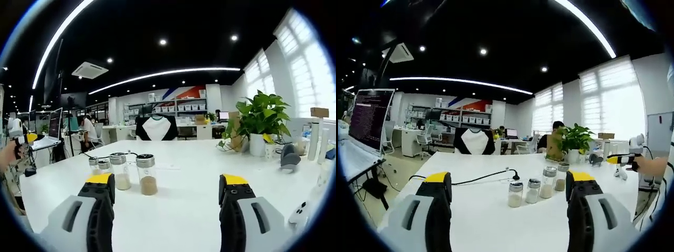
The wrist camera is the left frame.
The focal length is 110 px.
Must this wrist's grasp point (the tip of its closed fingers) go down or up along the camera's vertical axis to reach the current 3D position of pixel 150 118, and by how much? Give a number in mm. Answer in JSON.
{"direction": "up", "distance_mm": 143}

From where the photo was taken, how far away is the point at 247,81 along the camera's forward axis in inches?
116.20

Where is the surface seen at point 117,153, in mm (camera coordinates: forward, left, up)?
(332, 161, -91)

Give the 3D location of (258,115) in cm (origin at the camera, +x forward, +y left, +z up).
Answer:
(40.1, -44.6, 5.2)

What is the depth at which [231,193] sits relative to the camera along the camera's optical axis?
6.4 cm

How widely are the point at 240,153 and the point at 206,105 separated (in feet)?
14.719

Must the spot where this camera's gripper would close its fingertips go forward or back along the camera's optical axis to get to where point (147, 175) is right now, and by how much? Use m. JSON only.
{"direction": "forward", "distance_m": 0.160}

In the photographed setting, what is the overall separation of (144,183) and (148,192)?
1.39 inches

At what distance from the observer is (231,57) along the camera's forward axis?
2641 mm

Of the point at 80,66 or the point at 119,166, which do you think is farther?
the point at 80,66

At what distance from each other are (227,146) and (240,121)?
0.823 ft

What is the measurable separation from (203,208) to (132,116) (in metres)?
5.565

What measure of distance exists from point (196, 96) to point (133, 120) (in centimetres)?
331.1

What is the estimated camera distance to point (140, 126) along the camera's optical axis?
1244 millimetres

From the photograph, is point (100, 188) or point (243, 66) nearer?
point (100, 188)

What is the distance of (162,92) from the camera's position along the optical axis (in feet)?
17.370

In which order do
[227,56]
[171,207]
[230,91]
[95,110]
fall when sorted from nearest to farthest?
[171,207], [227,56], [230,91], [95,110]

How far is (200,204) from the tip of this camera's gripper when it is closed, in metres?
0.199

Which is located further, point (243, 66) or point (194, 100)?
point (194, 100)

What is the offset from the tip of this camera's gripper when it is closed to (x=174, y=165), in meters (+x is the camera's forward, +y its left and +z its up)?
(0.377, -0.026, -0.135)

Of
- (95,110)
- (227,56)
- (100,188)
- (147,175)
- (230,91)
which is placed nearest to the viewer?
(100,188)

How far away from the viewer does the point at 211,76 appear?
14.121ft

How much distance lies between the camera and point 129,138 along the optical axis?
348.3 centimetres

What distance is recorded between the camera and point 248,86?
2.905 metres

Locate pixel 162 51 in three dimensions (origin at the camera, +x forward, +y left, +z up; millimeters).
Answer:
(2591, 121, 2065)

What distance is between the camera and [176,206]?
235mm

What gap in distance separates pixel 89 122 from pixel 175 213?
2.523 meters
